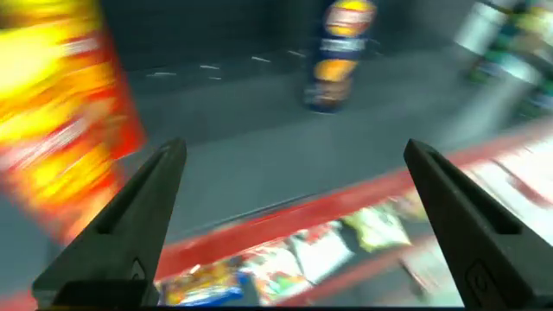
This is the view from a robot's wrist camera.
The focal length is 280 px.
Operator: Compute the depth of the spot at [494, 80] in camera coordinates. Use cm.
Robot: 58
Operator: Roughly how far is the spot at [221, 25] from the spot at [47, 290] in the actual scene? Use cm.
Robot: 47
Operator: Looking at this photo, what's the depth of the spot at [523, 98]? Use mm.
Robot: 520
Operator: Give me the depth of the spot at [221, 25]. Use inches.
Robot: 18
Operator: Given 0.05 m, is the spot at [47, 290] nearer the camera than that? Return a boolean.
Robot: False
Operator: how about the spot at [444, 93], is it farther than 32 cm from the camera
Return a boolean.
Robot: True
